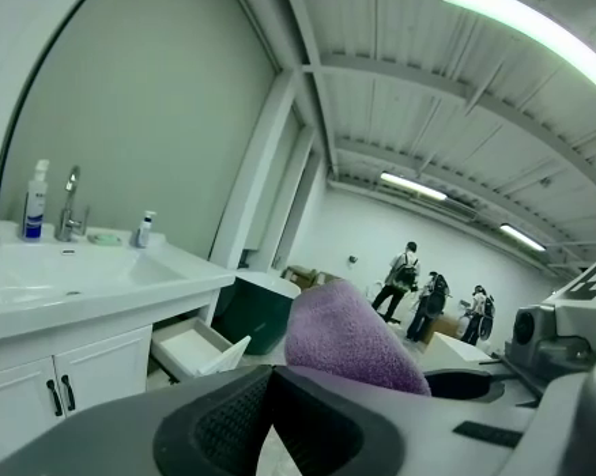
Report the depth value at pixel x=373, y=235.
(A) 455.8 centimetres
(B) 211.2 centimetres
A
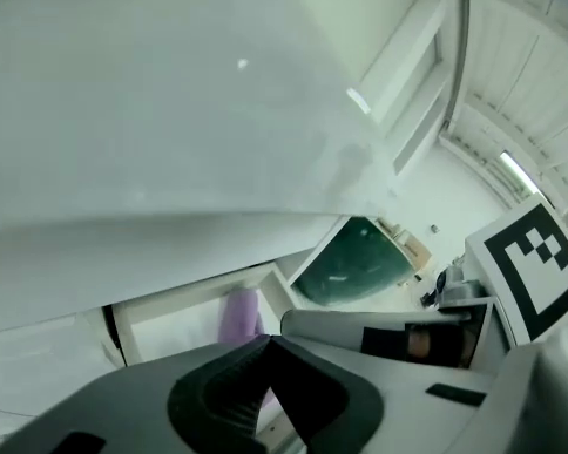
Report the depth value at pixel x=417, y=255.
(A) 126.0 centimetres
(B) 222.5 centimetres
B
